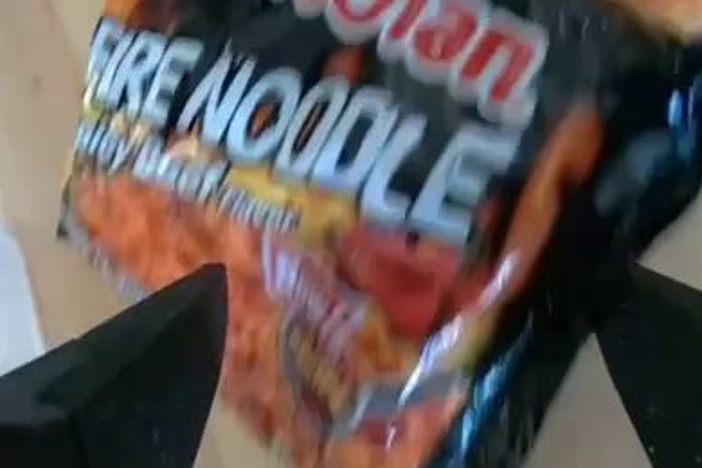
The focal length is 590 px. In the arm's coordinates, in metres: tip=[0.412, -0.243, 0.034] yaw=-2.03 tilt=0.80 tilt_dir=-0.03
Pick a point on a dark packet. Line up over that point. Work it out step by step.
Dark packet: at (348, 197)
Where the gripper would land: (407, 295)
Error right in the image ~ -0.006 m
Error up in the image ~ 0.016 m
Image right, in the arm's axes = (cos(yaw), sin(yaw)) = (cos(-2.03), sin(-2.03)) = (-0.443, -0.896)
Image up, in the arm's axes = (-sin(yaw), cos(yaw)) = (0.896, -0.443)
Move = error right * image right + error up * image up = -0.006 * (-0.443, -0.896) + 0.016 * (0.896, -0.443) = (0.017, -0.002) m
Target = tip + move = (0.412, -0.243) + (0.017, -0.002) = (0.429, -0.245) m
Distance to move = sqrt(0.017**2 + (-0.002)**2) = 0.017 m
Already lined up (within 0.02 m)? 0.017 < 0.02, so yes
